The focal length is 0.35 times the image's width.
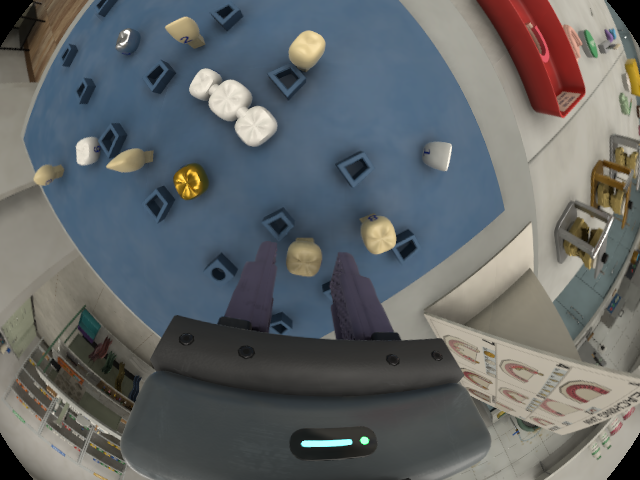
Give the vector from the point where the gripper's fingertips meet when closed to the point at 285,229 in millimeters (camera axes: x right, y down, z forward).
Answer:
(-15, -25, 13)

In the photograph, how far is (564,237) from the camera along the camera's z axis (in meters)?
0.215

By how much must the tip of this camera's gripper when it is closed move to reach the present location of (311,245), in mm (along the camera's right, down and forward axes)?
(4, -13, 4)

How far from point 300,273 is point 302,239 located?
3.2 cm

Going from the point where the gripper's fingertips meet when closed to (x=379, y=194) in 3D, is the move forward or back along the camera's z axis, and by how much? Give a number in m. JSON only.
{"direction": "forward", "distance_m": 0.020}

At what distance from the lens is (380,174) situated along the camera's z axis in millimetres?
165

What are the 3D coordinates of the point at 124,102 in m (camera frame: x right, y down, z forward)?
(-0.171, -0.120, 0.117)

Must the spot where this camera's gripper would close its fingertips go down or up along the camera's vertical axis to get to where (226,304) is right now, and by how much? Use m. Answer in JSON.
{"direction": "down", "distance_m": 0.047}

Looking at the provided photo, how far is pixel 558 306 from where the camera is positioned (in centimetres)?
93.4

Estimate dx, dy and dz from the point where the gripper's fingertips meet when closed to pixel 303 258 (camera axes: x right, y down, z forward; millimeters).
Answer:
(-1, -5, 1)

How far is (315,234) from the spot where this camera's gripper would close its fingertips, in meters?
0.037

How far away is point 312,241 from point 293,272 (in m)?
0.033

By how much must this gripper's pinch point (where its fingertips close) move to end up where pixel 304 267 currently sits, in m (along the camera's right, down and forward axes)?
(0.000, 0.002, 0.004)

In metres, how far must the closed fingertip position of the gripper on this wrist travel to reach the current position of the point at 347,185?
0.068

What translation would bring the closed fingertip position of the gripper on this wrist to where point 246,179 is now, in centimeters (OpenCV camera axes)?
(-4.5, -6.3, 0.7)

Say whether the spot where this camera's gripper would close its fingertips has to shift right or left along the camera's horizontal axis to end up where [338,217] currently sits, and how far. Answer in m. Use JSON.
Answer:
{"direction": "right", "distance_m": 0.025}

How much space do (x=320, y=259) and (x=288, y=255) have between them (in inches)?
0.87

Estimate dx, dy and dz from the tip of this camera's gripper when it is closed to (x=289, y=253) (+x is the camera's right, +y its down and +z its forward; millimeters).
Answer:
(-10, -8, 0)

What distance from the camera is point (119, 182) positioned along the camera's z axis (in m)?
0.146

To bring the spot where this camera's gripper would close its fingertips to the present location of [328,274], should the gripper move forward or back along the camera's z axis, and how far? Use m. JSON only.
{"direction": "forward", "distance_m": 0.046}
